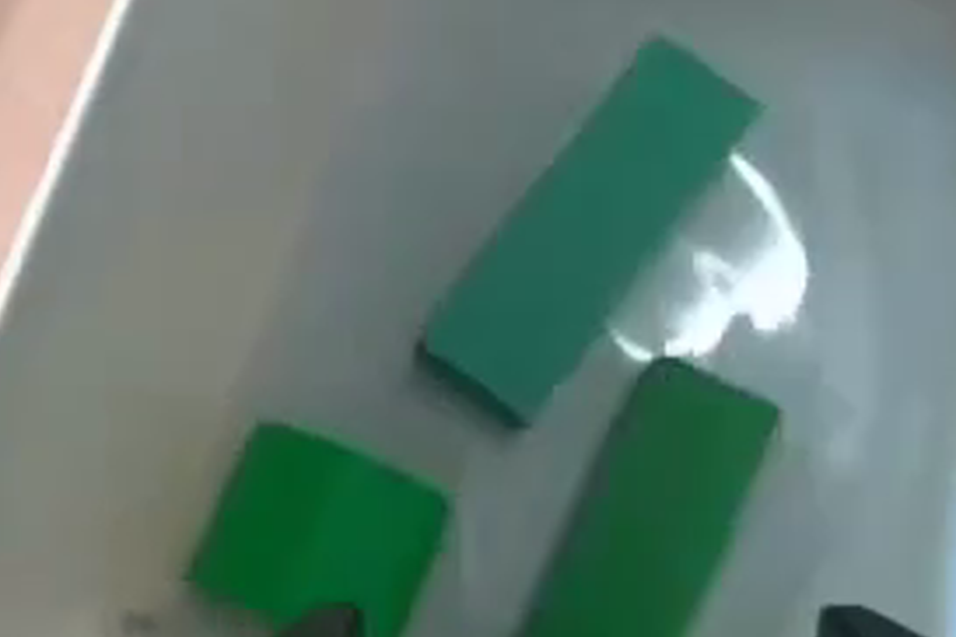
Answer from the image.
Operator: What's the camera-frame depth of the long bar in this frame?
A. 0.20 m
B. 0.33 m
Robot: A. 0.20 m
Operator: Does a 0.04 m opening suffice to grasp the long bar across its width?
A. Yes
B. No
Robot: A. Yes
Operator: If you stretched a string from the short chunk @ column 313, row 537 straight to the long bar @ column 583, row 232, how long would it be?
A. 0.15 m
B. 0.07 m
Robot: B. 0.07 m
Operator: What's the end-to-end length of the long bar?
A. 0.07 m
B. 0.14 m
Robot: A. 0.07 m
